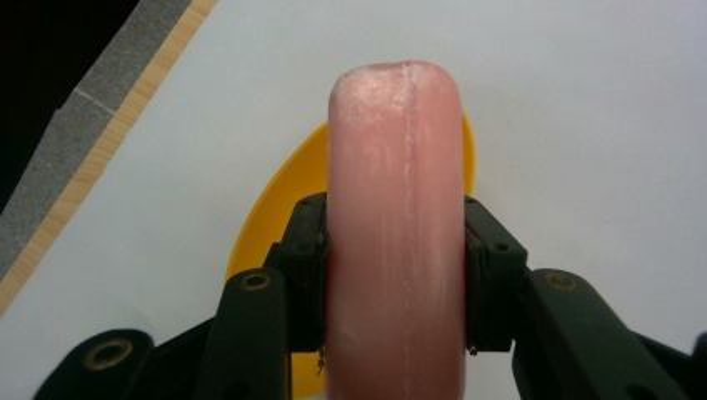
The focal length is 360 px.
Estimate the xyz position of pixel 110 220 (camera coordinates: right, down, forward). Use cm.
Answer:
(-15.3, 1.3, 22.7)

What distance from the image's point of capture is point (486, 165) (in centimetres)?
18.3

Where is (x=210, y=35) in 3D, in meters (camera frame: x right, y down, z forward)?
(-0.094, -0.108, 0.238)

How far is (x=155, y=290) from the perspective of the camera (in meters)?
0.21

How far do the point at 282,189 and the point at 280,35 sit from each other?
0.13 metres

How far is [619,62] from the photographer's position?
18.0 centimetres

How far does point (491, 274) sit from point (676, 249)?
145 mm

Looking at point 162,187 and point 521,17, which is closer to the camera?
point 521,17

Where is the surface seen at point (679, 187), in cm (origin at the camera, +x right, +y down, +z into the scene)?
(14.8, -0.5, 16.3)

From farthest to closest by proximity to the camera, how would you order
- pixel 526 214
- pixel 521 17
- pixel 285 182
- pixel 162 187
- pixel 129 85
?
pixel 129 85
pixel 162 187
pixel 521 17
pixel 526 214
pixel 285 182

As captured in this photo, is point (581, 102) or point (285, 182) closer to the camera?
point (285, 182)

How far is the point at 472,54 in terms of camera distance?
0.20 m

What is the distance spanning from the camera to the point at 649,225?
0.16 meters

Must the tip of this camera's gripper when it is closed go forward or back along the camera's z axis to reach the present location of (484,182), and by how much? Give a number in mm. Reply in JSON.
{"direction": "forward", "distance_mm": 69}

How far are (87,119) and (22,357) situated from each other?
116.9cm

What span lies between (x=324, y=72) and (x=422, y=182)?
0.16 m

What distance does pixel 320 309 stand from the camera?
75 mm

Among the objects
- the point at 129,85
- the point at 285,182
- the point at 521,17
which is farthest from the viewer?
the point at 129,85

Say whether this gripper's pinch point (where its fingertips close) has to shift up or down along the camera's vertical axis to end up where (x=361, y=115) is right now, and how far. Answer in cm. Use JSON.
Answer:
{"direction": "up", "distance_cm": 2.4}

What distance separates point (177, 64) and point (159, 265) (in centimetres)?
13.2

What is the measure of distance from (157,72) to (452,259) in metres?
0.27

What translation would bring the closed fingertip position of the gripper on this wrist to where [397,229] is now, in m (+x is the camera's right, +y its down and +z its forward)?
(0.000, -0.001, -0.041)

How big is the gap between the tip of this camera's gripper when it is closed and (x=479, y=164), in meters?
0.09

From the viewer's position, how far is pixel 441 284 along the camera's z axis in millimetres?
72

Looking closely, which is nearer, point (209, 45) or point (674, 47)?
point (674, 47)

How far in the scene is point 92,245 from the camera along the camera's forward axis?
227 mm

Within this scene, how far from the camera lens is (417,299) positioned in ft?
0.23
